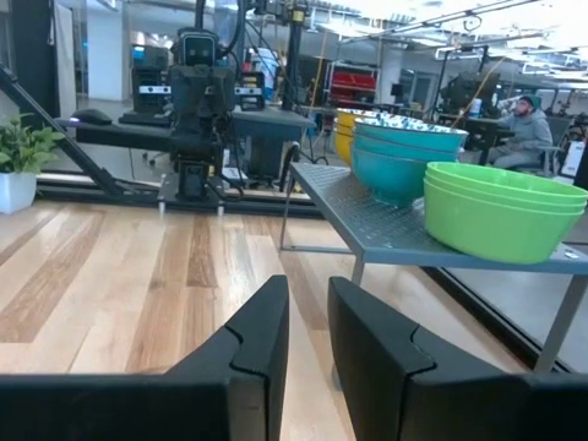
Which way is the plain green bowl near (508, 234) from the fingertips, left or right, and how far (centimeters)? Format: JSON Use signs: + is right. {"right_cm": 16.6}
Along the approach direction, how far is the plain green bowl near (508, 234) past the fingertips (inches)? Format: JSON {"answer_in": 7.0}
